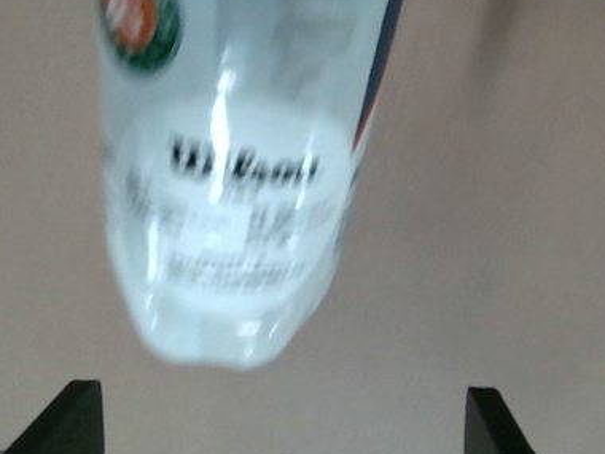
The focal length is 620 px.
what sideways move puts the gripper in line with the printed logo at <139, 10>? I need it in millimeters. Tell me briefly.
About 26 millimeters to the left, I think.

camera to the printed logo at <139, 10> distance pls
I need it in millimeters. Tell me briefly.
Close to 122 millimeters.

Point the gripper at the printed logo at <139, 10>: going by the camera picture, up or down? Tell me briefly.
Up, in the image.

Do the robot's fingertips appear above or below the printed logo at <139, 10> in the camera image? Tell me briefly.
In the camera image, the robot's fingertips are below the printed logo at <139, 10>.

